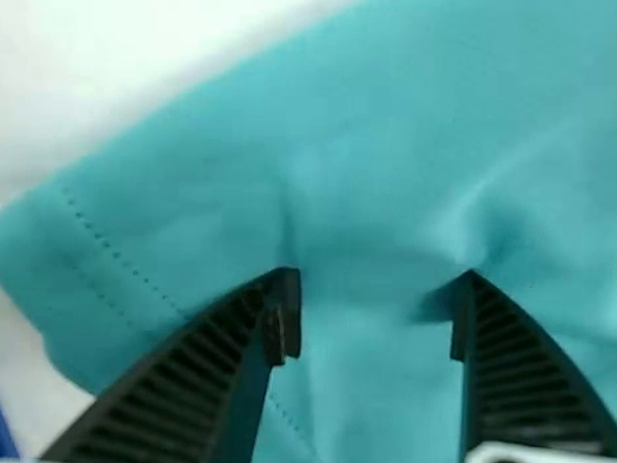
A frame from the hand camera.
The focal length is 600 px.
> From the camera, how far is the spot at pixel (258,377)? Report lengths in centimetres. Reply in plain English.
The spot at pixel (258,377) is at a depth of 11.1 cm.
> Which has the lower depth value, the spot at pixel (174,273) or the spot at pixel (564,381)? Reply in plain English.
Checking the spot at pixel (174,273) against the spot at pixel (564,381), the one with less depth is the spot at pixel (564,381).
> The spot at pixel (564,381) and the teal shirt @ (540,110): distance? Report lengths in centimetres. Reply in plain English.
In the real scene, the spot at pixel (564,381) and the teal shirt @ (540,110) are separated by 4.5 cm, point to point.
